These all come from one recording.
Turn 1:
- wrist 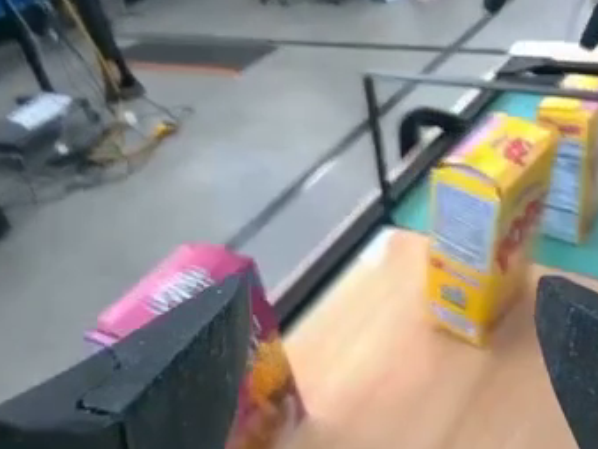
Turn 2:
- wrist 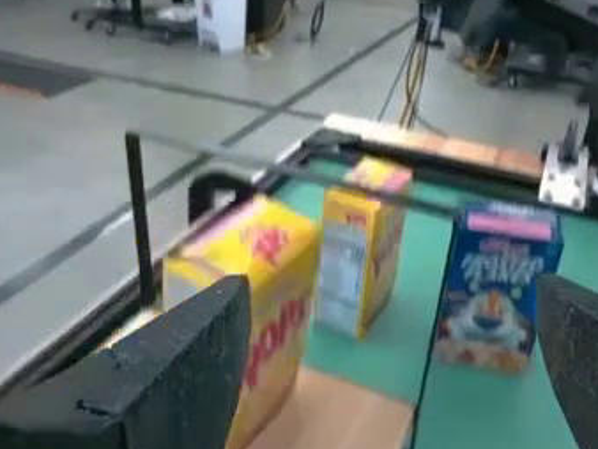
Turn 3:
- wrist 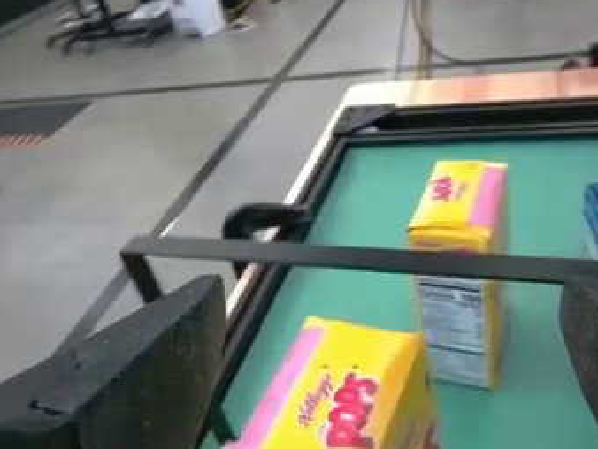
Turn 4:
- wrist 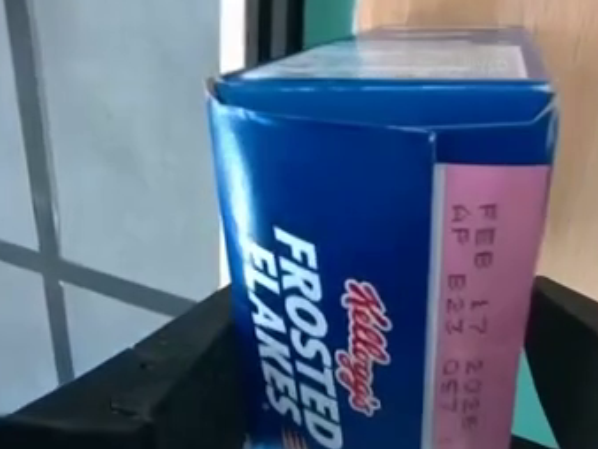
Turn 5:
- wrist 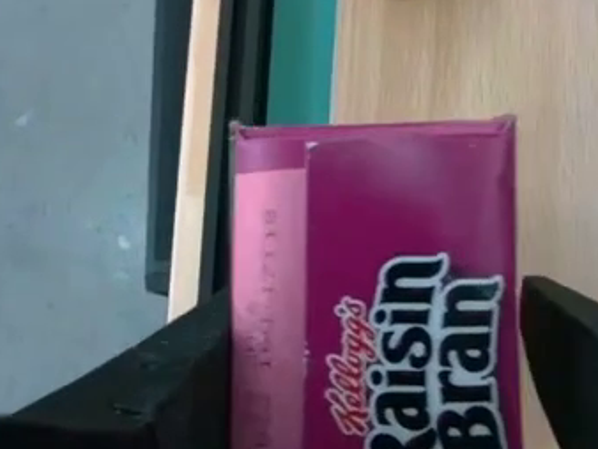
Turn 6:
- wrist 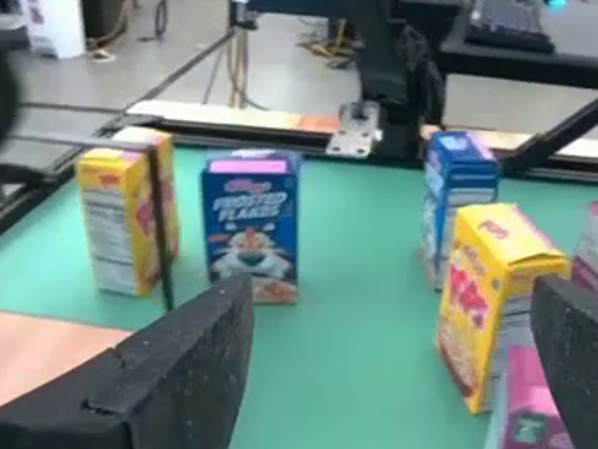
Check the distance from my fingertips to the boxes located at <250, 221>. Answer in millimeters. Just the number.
334
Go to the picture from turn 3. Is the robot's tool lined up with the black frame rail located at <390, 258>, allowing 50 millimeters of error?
Yes.
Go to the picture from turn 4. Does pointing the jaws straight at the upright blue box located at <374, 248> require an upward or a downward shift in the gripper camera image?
up
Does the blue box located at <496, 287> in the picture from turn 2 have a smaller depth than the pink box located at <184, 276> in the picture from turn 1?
No.
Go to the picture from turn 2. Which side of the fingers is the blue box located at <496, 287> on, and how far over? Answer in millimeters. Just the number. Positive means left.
-95
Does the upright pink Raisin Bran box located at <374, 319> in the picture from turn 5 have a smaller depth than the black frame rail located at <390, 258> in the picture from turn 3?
Yes.
